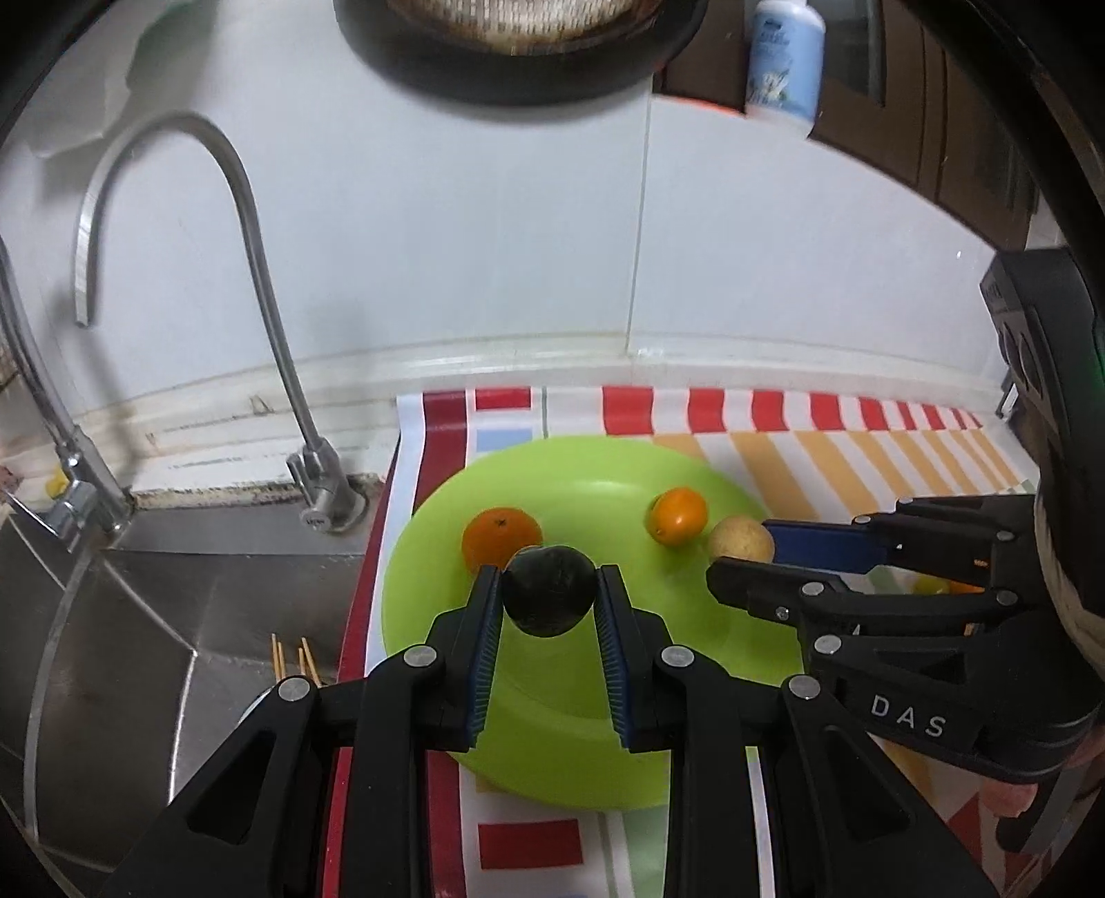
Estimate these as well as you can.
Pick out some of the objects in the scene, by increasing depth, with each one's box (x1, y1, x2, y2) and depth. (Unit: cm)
green plate: [382, 437, 800, 809]; 15.2 cm
curved metal faucet: [74, 112, 365, 532]; 24.1 cm

